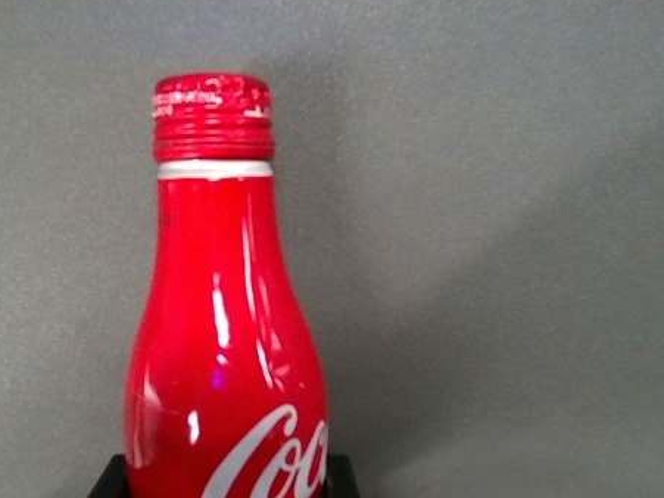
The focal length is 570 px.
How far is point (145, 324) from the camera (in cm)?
12.8
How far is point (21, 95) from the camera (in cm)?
15.8
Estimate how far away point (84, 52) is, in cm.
15.5
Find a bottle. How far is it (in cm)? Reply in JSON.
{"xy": [224, 394], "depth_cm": 11.8}
